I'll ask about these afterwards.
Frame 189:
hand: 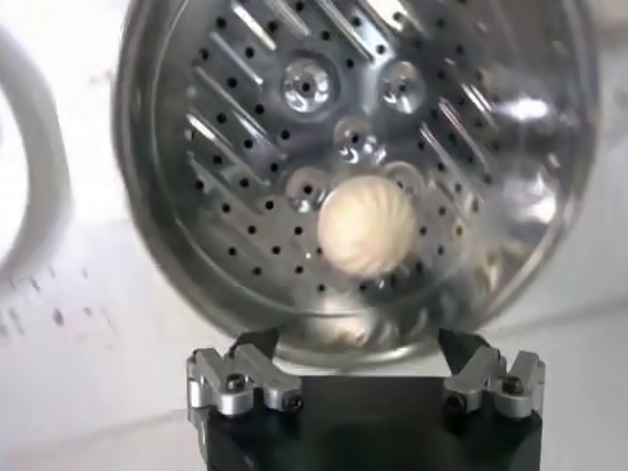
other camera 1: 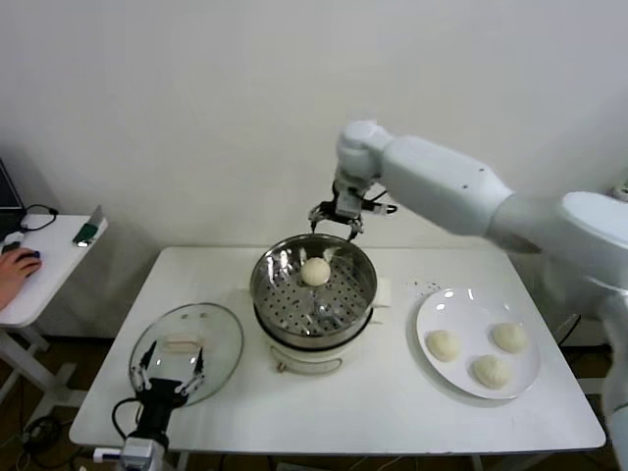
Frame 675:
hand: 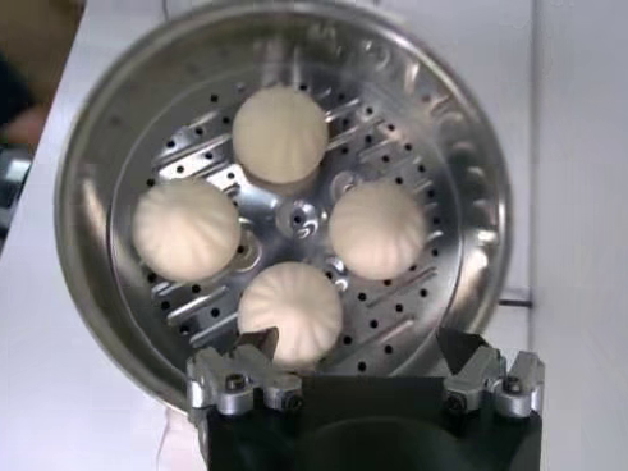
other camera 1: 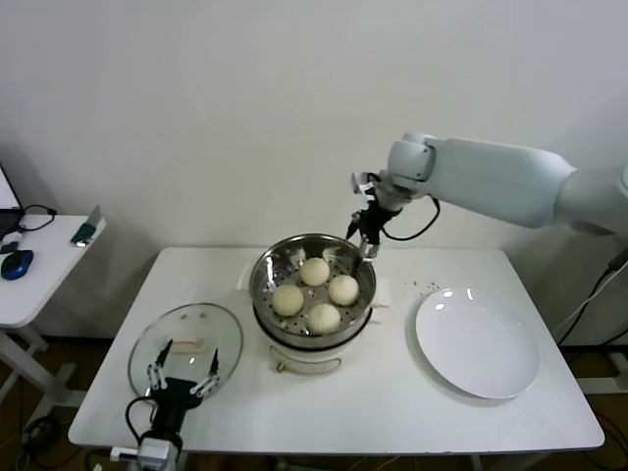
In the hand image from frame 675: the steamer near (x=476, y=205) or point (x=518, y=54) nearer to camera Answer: It's the steamer near (x=476, y=205).
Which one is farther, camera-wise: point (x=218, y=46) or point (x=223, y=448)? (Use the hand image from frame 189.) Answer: Point (x=218, y=46) lies farther out.
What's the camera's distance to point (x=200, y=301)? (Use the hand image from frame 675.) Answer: The camera is 32.7 cm from point (x=200, y=301).
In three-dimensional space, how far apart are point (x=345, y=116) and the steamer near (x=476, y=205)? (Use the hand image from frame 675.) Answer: Close to 13.7 cm.
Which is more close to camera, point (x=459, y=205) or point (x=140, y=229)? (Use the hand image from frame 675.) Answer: Point (x=140, y=229) is closest.
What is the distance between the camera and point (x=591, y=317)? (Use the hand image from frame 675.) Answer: Point (x=591, y=317) sits about 39.8 cm away.
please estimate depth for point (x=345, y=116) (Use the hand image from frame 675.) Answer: Somewhere near 37.1 cm.
